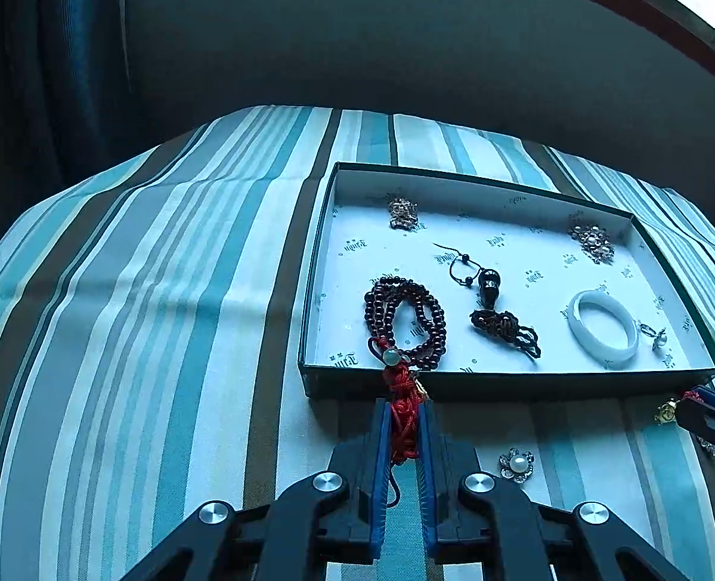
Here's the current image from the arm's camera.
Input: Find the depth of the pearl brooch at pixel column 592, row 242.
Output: 12.5 in
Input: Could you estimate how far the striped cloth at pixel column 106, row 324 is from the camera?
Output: 8.9 in
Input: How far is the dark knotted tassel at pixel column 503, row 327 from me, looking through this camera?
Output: 9.0 in
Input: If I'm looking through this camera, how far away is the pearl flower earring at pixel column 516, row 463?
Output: 6.7 in
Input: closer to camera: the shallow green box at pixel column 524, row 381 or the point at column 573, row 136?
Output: the shallow green box at pixel column 524, row 381
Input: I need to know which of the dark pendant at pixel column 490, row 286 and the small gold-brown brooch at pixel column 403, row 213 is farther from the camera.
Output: the small gold-brown brooch
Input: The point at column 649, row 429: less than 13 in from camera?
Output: yes
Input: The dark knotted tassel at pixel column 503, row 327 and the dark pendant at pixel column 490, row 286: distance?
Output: 1.4 in
